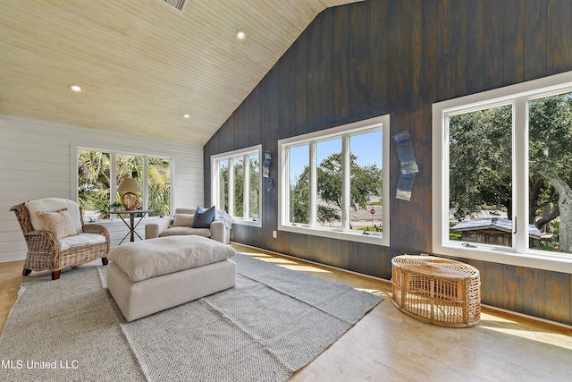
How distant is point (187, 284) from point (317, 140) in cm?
267

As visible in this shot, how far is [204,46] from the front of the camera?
3604mm

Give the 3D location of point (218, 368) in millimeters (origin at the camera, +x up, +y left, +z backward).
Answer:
(-1070, 408, -1455)

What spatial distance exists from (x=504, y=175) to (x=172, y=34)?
4.26 m

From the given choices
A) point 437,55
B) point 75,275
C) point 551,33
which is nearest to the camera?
point 551,33

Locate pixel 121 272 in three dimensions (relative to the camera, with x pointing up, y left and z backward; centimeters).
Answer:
(-75, 153, -223)

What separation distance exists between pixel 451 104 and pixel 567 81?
0.77 m

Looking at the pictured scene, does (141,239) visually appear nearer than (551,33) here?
No

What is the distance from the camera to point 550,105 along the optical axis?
2070mm

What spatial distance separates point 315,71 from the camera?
3.68m

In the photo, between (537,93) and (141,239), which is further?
(141,239)

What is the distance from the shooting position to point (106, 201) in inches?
187

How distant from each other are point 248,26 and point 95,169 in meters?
3.89

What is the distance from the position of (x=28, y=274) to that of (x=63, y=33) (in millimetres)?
3021

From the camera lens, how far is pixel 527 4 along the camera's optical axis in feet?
6.82

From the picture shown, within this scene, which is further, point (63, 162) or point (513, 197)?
point (63, 162)

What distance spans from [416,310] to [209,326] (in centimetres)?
177

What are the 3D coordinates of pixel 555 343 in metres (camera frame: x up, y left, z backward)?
(-1.10, -1.94, -1.73)

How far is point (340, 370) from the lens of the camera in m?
1.47

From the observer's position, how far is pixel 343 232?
341 centimetres

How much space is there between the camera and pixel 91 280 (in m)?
2.90

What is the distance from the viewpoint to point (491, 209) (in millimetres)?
2373

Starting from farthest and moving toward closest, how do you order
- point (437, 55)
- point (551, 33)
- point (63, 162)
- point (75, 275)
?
point (63, 162) > point (75, 275) > point (437, 55) > point (551, 33)
